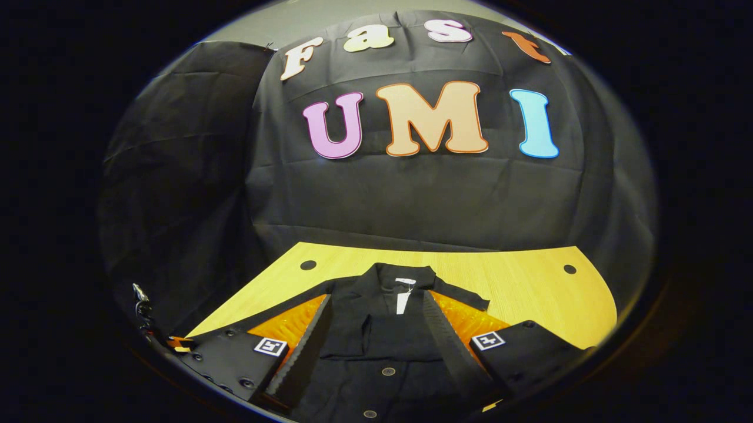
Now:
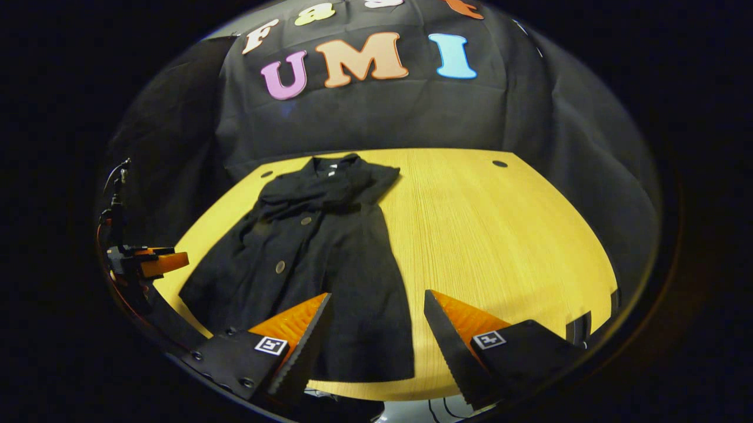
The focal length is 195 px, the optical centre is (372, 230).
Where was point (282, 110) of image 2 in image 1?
[328, 172]
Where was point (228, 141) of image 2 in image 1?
[260, 195]
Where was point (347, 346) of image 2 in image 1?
out of view
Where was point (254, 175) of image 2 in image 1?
[291, 258]
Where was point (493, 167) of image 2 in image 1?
[565, 276]
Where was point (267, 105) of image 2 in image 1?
[309, 161]
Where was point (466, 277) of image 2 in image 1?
out of view
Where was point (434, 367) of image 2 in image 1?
out of view
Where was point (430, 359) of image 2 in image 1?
out of view
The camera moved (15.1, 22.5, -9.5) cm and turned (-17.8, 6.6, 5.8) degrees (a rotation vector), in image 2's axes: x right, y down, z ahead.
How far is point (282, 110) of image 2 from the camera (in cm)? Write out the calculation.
Same point in image 1: (328, 172)
Lens distortion: too large to triangulate
Depth: about 73.6 cm
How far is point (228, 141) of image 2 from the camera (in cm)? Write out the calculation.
Same point in image 1: (260, 195)
Lens distortion: too large to triangulate
Depth: about 86.4 cm
